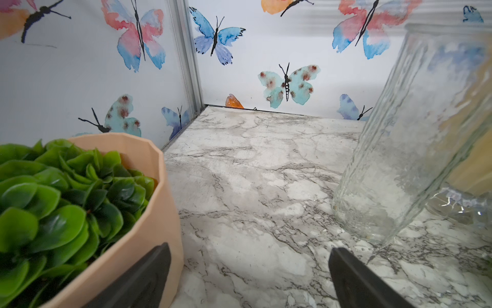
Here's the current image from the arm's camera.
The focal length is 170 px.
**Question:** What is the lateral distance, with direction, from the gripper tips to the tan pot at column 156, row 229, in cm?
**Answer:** left 5.6

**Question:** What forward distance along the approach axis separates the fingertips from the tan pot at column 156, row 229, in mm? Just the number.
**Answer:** 12

